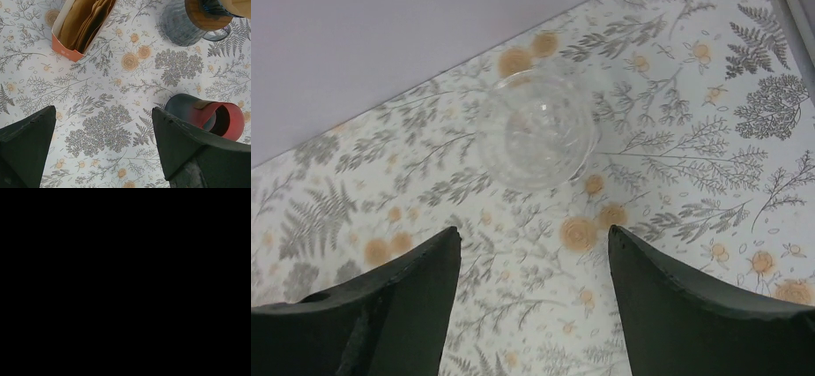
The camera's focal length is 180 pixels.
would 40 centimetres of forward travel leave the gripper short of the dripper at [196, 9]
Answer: No
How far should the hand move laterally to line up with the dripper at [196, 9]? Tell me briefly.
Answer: 16.2 centimetres to the right or so.
